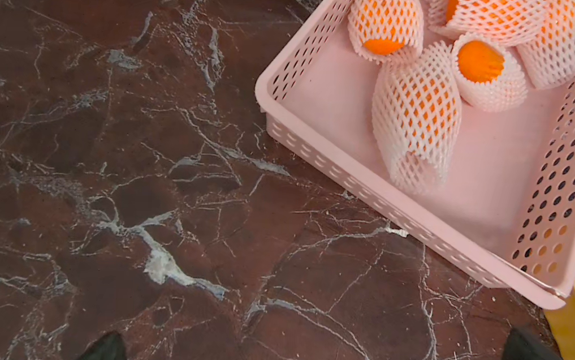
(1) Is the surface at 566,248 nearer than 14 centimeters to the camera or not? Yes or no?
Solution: No.
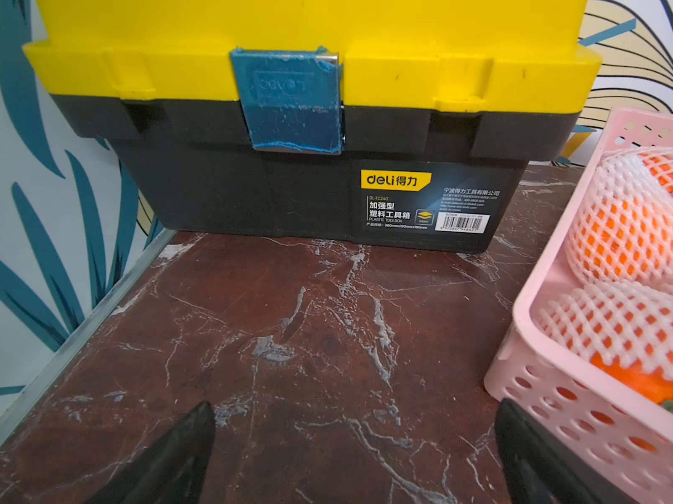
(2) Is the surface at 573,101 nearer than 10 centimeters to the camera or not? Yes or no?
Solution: No.
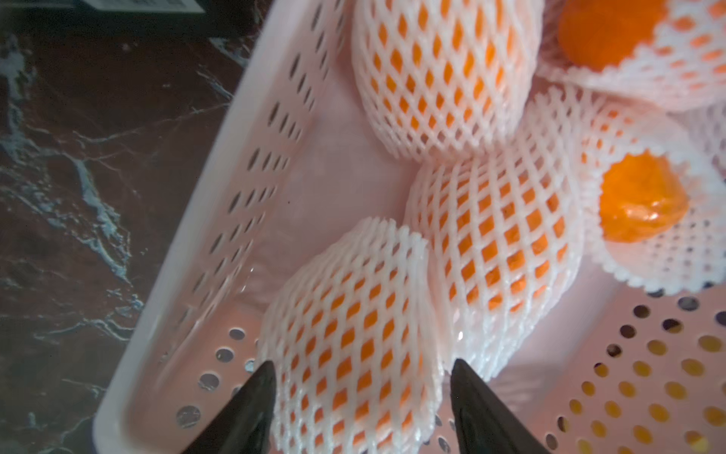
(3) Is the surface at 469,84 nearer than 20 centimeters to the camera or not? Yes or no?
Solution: Yes.
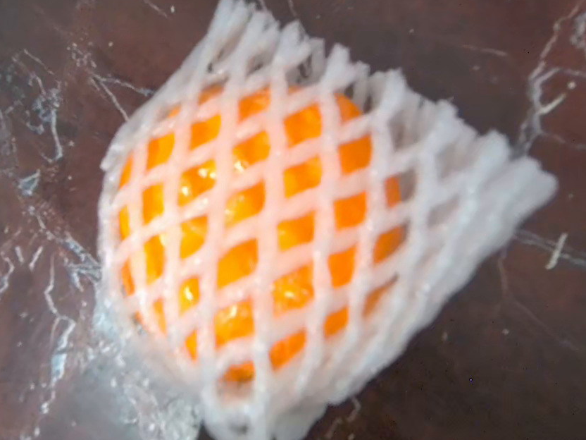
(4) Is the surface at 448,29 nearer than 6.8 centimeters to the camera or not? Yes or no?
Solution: No.
